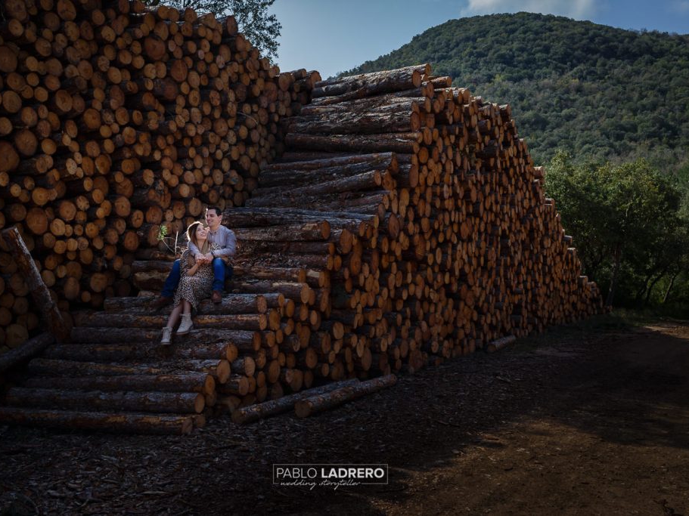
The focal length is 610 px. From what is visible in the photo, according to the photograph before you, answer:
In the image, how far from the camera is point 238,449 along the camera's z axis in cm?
488

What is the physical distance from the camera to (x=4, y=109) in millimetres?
6143

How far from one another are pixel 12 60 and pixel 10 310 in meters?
2.62

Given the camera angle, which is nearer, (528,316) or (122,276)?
(122,276)

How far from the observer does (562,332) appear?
12.7 meters

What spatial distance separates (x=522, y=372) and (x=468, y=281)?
6.86 ft

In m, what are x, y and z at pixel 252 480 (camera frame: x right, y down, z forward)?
(-0.66, 1.59, 4.31)

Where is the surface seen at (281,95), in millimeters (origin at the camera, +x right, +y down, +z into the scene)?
(-1059, -2739, 10181)

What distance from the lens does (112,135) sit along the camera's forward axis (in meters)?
7.37

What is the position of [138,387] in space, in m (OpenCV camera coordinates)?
(-1.90, 1.20, 5.55)

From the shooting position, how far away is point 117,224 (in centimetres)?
743

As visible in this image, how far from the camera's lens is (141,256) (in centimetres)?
768

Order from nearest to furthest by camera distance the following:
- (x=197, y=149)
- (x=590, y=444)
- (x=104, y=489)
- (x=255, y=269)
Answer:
(x=104, y=489), (x=590, y=444), (x=255, y=269), (x=197, y=149)

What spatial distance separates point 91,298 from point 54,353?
993 millimetres

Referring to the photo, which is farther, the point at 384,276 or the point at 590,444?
the point at 384,276

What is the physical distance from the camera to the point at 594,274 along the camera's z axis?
68.6 feet

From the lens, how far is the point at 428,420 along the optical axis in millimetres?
5990

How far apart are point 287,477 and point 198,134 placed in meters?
5.45

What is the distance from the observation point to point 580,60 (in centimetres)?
4245

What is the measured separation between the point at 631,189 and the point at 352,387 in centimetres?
1552

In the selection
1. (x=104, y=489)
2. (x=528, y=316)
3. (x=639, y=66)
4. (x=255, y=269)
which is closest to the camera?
(x=104, y=489)

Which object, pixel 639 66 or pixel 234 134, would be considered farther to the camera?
pixel 639 66

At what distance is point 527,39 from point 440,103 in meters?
39.6
